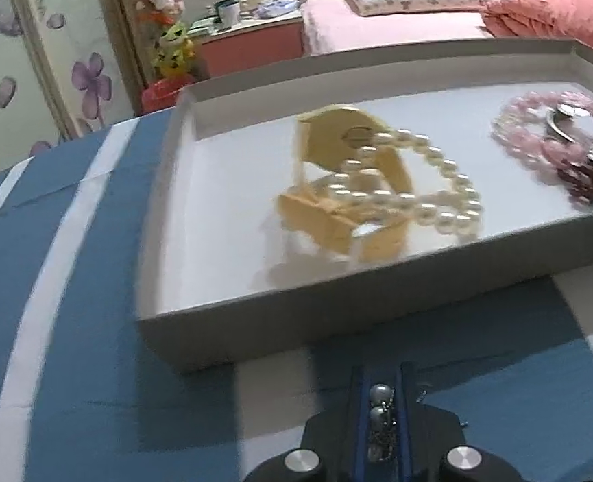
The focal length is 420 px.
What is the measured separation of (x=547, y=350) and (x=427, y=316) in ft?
0.15

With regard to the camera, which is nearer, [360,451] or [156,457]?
[360,451]

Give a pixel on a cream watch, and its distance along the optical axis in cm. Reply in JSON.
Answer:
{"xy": [342, 170], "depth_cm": 19.0}

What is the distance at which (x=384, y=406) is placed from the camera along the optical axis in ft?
0.36

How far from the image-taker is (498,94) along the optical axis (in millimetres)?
269

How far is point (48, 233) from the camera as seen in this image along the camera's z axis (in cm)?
24.8

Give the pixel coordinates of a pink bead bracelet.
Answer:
(528,129)

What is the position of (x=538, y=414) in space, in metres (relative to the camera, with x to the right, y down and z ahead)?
(0.076, 0.056, 0.111)

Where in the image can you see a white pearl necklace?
(439, 190)

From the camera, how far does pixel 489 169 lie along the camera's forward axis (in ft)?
0.68

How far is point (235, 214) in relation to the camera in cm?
21.4

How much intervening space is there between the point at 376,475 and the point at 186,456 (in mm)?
64

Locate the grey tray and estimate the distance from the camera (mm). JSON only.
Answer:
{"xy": [383, 300], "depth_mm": 138}

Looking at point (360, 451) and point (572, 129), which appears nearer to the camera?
point (360, 451)

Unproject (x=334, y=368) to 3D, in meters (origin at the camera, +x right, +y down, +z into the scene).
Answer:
(0.012, 0.044, 0.141)

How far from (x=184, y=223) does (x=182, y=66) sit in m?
1.87

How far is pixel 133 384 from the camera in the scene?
0.501 feet

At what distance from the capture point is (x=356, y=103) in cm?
28.0

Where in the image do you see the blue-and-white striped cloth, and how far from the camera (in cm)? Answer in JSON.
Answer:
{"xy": [75, 411], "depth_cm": 14.7}

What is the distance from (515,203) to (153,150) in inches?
9.56

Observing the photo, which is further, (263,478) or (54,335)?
(54,335)

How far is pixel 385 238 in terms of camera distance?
0.16 m
